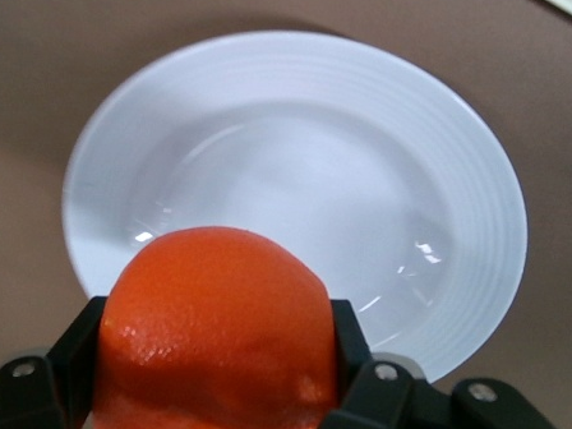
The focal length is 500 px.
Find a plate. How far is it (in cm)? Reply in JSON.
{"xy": [317, 143], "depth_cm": 23.0}
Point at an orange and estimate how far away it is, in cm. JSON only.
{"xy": [217, 345], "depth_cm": 11.9}
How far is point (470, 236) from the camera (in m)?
0.222
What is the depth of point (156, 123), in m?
0.222
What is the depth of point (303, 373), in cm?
12.2
